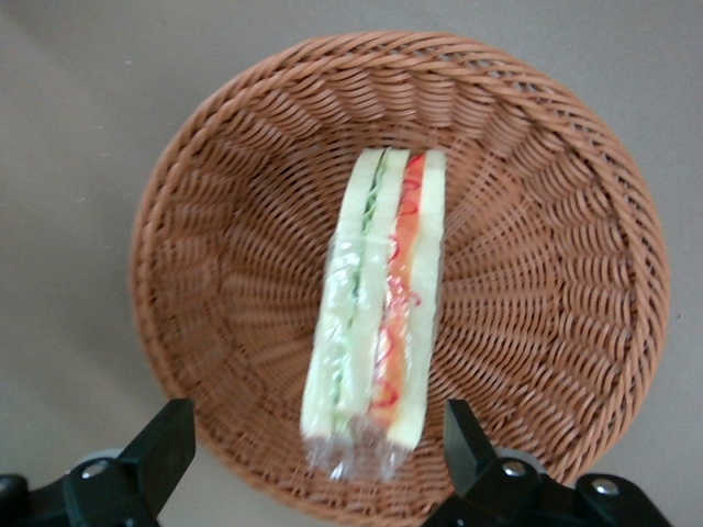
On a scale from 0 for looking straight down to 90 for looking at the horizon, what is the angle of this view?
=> Around 17 deg
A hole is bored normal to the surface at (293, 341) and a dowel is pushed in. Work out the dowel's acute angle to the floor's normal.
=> Around 6 deg
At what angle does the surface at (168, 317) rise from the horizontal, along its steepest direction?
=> Around 62 deg
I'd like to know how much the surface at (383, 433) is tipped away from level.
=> Around 10 deg
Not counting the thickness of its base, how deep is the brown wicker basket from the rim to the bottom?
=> Around 49 millimeters
